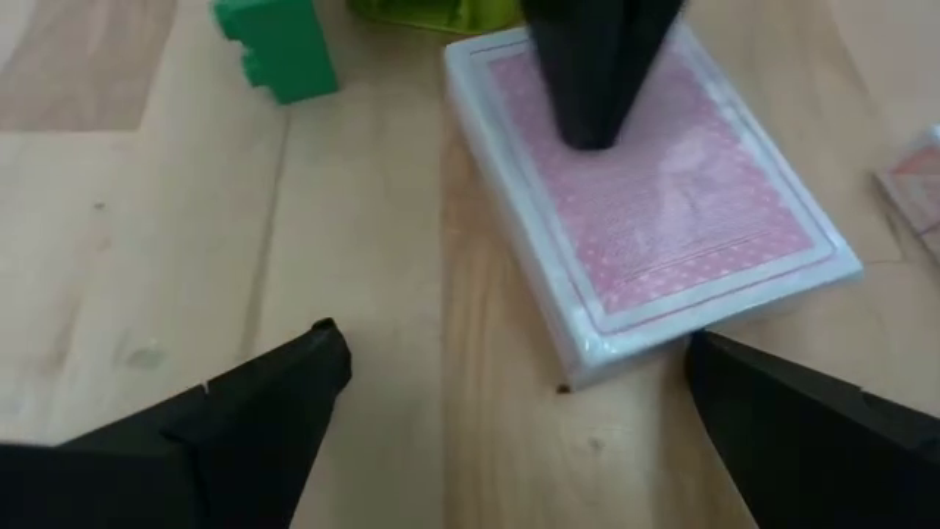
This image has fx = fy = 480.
Say how far the tool tip is from the pink card deck seen at <654, 191>. Give it in centimeters. Just the number.
4.7
